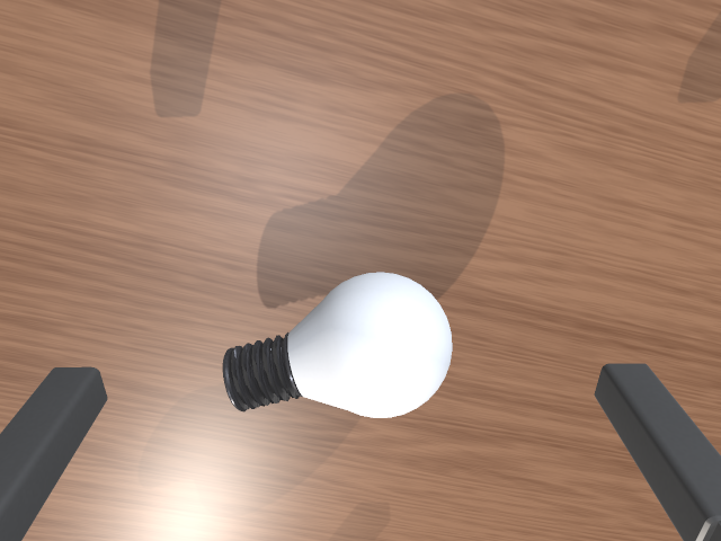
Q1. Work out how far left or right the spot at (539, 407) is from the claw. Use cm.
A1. right 5.9

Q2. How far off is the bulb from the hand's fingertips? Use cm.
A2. 0.7

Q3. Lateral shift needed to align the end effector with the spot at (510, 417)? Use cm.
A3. right 5.0

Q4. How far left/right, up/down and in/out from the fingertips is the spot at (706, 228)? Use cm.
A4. right 9.5, up 1.7 and forward 4.1

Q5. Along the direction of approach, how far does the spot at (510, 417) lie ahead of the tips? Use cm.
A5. 3.6

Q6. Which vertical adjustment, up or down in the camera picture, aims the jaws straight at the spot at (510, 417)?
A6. down

